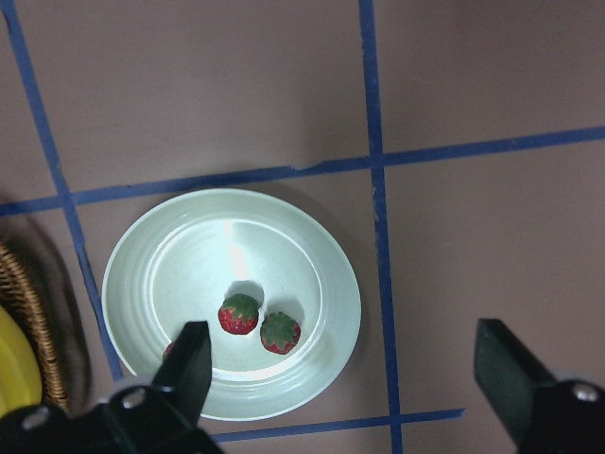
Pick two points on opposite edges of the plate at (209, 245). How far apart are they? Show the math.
True span ≈ 19.9 cm
Edge pixels: (124, 235), (343, 367)
Span in pixels = sqrt((343 - 124)^2 + (367 - 235)^2) = 256 px
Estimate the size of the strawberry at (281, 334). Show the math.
True span ≈ 3.2 cm
Edge pixels: (261, 324), (297, 342)
Span in pixels = sqrt((297 - 261)^2 + (342 - 324)^2) = 40 px
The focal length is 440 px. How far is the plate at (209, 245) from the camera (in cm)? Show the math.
Depth = focal length * true span / span in pixels = 440 * 19.9 / 256 = 34.2 cm
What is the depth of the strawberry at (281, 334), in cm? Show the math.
Depth = focal length * true span / span in pixels = 440 * 3.2 / 40 = 35.2 cm
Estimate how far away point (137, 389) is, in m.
0.106
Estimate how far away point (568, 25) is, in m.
0.306
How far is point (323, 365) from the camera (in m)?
0.369
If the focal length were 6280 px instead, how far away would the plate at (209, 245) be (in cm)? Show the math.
Depth = focal length * true span / span in pixels = 6280 * 19.9 / 256 = 488.2 cm
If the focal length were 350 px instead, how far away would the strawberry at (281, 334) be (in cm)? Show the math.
Depth = focal length * true span / span in pixels = 350 * 3.2 / 40 = 28.0 cm
